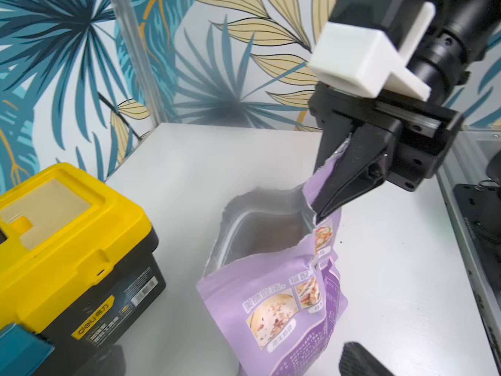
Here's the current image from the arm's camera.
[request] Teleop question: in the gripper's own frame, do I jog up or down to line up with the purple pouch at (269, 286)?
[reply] down
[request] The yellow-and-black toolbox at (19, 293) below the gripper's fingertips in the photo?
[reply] no
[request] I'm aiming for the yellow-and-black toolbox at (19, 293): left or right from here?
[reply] left
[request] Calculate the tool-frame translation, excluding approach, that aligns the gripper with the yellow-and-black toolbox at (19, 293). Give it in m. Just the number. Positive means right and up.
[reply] (-0.185, -0.071)
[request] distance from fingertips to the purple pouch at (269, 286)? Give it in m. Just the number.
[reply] 0.082
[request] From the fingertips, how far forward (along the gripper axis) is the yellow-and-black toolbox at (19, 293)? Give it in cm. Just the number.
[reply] 10.2
